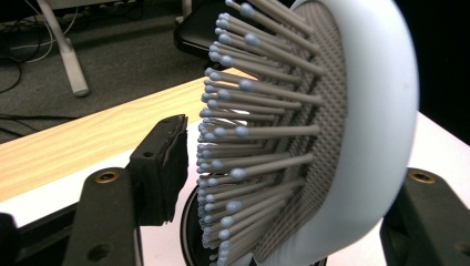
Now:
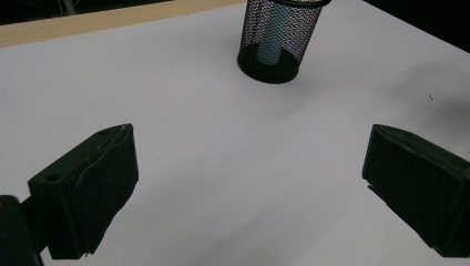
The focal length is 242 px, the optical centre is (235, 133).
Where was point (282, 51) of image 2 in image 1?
out of view
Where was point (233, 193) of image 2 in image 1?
out of view
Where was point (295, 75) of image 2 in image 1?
out of view
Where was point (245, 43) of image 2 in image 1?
out of view
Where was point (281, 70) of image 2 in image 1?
out of view
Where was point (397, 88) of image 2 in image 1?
out of view
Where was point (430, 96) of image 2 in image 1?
out of view
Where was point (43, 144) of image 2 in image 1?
out of view
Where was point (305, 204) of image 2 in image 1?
out of view
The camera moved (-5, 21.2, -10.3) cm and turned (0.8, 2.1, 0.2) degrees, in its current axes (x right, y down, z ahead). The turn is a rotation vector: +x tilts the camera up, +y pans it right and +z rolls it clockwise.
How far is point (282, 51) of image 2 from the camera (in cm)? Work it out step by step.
Same point in image 1: out of view, so can't triangulate
Depth by eye ≈ 26.7 cm
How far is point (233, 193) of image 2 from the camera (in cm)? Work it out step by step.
Same point in image 1: out of view, so can't triangulate
Depth by eye ≈ 19.9 cm
